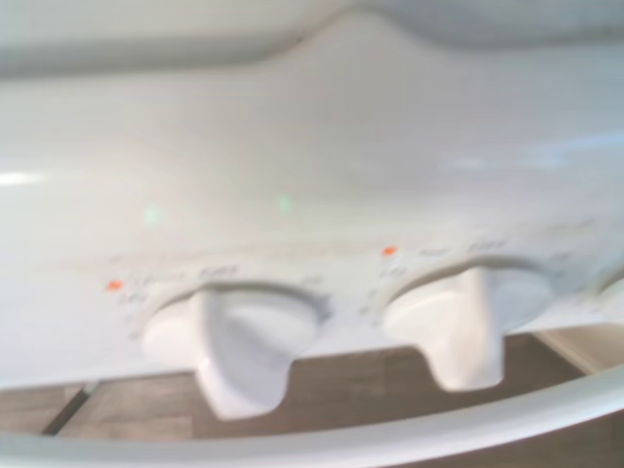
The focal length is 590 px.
the spot at pixel (494, 162) or the spot at pixel (271, 314) nearer camera: the spot at pixel (494, 162)
measured depth of the spot at pixel (461, 345): 165 mm
spatial distance the spot at pixel (494, 162) to the spot at pixel (271, 314): 69 mm
the spot at pixel (368, 71) depth value: 119 mm
the spot at pixel (270, 291) distance from viewpoint: 158 mm
the spot at pixel (180, 164) observed depth: 119 mm
range to the spot at pixel (129, 212): 124 mm
distance from the spot at pixel (368, 71) to the spot at pixel (180, 164): 42 mm
